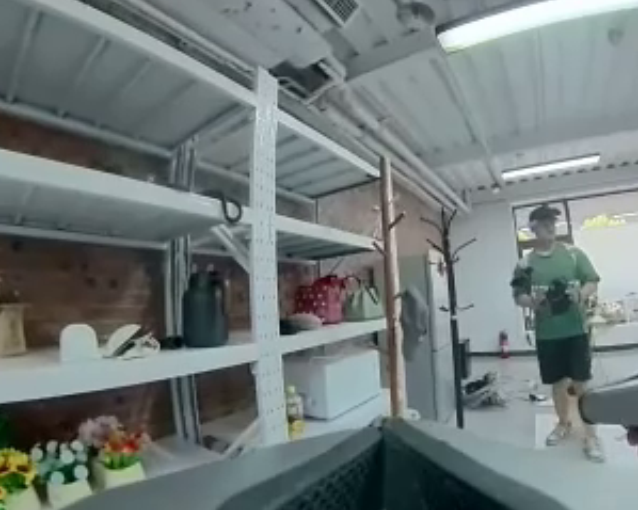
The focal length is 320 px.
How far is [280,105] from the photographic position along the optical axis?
7.098 ft

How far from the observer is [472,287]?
4933 mm

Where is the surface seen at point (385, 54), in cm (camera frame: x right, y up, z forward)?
(40.2, 137.6, 197.2)

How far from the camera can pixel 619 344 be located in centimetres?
358.7

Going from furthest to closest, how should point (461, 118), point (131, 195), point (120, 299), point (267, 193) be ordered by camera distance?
point (461, 118), point (120, 299), point (267, 193), point (131, 195)

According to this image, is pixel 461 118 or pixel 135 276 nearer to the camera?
pixel 135 276

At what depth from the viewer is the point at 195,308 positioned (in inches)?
35.75

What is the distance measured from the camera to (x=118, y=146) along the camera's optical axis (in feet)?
4.268

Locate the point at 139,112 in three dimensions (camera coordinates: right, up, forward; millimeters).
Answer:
(-686, 534, 1130)

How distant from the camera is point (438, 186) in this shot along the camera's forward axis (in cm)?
371.2

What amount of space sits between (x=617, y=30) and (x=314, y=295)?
2.774 meters

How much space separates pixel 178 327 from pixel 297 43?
1575mm

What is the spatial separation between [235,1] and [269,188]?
3.412 ft

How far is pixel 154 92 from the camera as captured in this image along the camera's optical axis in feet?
3.370

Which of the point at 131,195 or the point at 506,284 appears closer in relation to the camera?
the point at 131,195

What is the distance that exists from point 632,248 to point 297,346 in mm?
5701

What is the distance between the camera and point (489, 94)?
8.182ft

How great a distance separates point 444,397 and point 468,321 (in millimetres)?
2828

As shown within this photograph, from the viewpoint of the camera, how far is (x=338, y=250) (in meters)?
1.933

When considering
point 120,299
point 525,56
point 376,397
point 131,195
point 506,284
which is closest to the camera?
point 131,195

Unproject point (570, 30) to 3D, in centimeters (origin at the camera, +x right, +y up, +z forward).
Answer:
(167.5, 164.3, 157.6)

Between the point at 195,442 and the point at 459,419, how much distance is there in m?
1.622

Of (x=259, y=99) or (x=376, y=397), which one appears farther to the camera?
(x=376, y=397)
